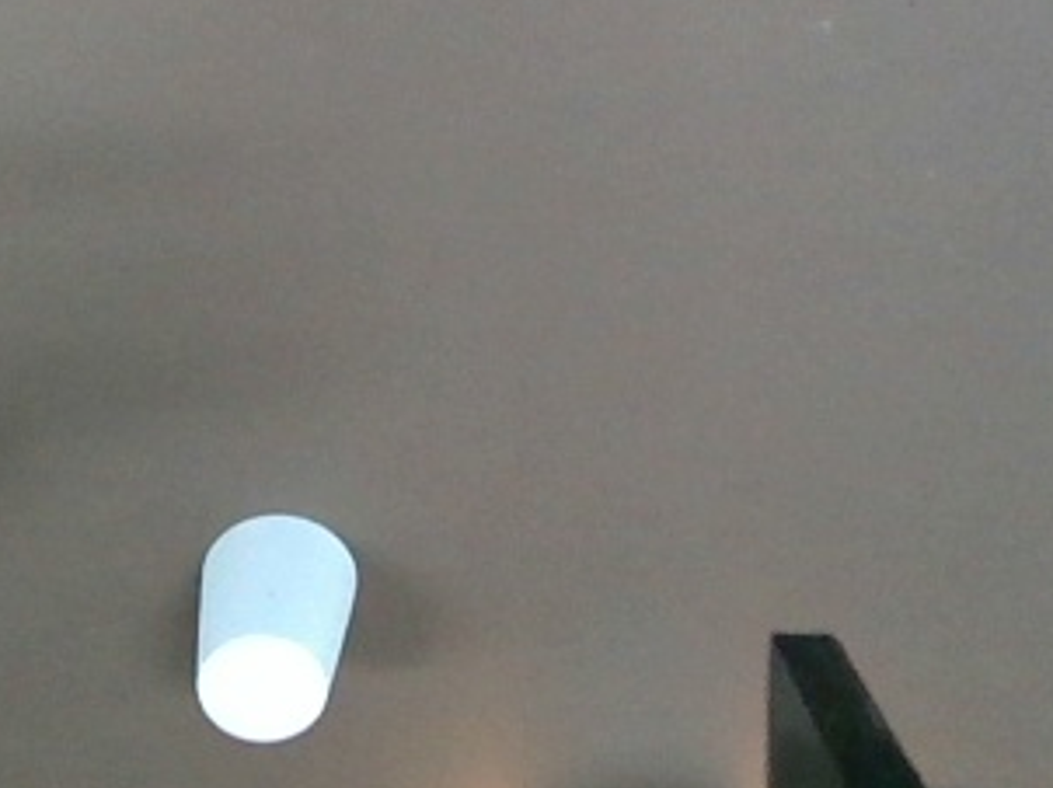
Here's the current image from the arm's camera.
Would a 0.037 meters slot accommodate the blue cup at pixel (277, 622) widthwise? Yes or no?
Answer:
No.
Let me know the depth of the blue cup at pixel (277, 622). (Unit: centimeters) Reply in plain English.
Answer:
The distance from the camera to the blue cup at pixel (277, 622) is 58.8 centimeters.
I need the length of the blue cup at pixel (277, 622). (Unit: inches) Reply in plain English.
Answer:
The span of the blue cup at pixel (277, 622) along its longest direction is 4.2 inches.
